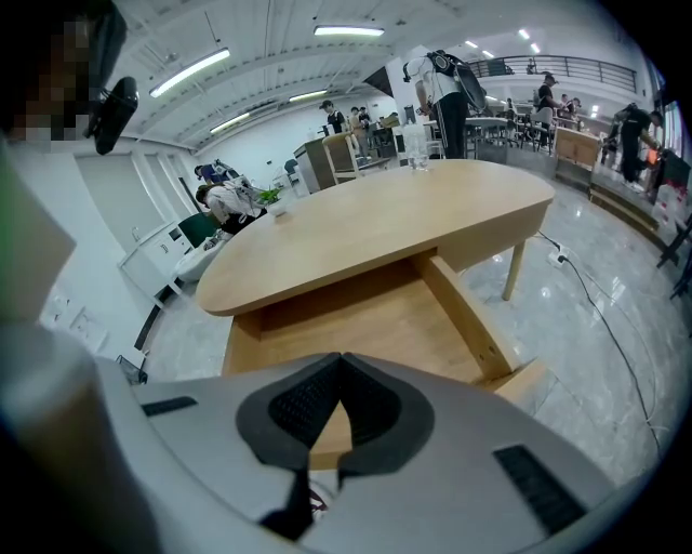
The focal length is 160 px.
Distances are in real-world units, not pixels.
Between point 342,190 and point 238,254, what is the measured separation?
355 mm

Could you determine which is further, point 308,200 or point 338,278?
point 308,200

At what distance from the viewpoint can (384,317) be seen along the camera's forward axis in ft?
0.80

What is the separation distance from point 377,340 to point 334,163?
1.94m

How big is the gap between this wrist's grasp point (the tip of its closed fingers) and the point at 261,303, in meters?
0.15

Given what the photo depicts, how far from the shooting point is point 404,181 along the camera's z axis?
409 millimetres

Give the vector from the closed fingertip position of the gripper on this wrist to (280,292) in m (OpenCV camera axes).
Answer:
(-0.076, -0.027, 0.094)

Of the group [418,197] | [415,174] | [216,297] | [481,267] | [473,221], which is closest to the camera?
[473,221]

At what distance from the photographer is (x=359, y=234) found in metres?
0.25

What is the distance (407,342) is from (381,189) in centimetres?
36.7

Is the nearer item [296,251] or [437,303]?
[437,303]

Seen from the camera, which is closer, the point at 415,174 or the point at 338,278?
the point at 338,278

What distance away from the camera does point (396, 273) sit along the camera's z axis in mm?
298

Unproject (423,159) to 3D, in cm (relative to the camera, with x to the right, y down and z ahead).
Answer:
(26.2, -37.7, 44.7)

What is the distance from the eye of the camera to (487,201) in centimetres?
22.6

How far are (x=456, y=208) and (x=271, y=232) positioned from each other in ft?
1.32

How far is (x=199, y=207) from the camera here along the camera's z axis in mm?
3349

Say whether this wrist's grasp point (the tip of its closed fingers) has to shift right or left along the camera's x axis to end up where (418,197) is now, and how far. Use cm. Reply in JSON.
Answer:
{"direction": "right", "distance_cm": 16.0}

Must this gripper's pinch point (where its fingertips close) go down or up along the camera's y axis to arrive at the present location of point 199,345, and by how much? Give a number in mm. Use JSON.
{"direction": "down", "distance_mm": 408}

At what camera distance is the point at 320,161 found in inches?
61.44

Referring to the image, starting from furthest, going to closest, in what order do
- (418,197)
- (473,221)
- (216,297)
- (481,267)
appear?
1. (481,267)
2. (418,197)
3. (216,297)
4. (473,221)

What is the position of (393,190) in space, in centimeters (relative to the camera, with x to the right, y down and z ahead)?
(11.8, -20.1, 36.6)

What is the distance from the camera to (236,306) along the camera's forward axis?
0.20 m

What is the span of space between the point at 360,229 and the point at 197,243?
329.2cm

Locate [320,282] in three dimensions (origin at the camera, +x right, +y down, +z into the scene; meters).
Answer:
(-0.031, 0.013, 0.203)

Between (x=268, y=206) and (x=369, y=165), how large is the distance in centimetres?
94.6

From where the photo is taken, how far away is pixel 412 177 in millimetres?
420
